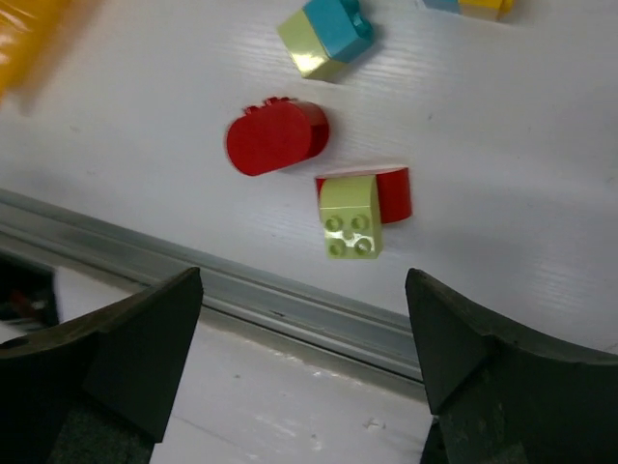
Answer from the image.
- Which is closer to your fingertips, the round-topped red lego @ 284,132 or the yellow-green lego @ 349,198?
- The yellow-green lego
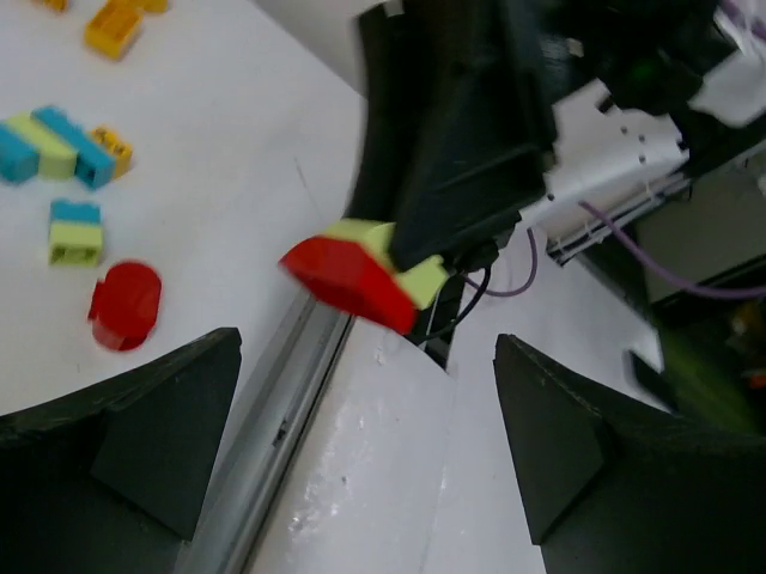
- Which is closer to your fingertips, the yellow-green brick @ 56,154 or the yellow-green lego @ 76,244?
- The yellow-green lego
